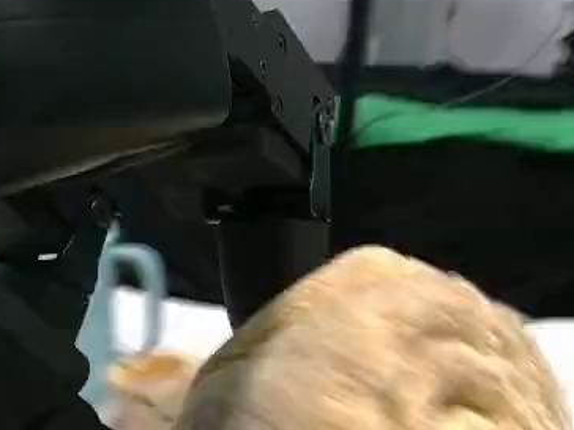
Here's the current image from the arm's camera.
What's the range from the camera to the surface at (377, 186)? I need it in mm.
About 755 mm from the camera.

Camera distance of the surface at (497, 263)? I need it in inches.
Approximately 29.2 in.

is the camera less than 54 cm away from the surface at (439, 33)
nope

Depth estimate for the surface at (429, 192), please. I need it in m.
It's 0.745 m away.

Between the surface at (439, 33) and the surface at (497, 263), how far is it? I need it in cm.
Somewhere around 70.4 cm.

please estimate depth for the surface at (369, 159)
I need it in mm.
753 mm.

